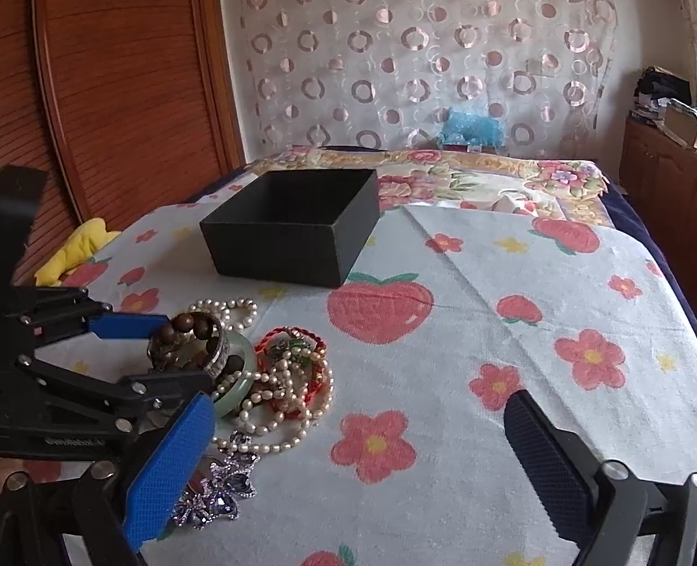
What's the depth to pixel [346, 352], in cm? 22.9 cm from the camera.
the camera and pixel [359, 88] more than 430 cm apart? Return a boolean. false
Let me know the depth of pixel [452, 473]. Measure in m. Estimated at 0.152 m.
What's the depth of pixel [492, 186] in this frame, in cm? 111.3 cm.
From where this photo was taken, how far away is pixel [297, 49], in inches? About 72.1 in.
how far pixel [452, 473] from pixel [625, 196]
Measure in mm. 2157 mm
